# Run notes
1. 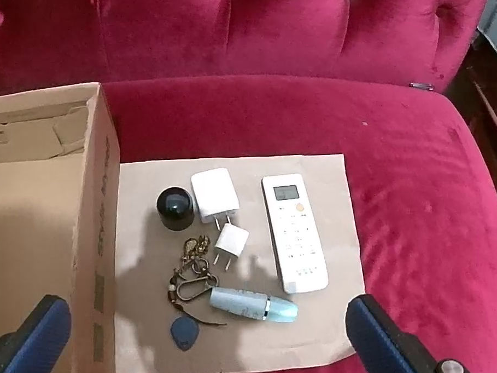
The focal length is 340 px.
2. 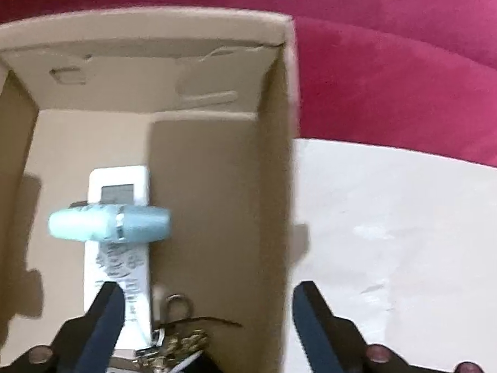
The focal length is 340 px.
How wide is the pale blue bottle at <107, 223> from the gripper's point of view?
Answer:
around 2.6 cm
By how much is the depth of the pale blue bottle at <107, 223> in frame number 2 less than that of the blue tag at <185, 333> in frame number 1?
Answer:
10.1 cm
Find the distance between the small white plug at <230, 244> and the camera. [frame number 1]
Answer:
around 33.4 cm
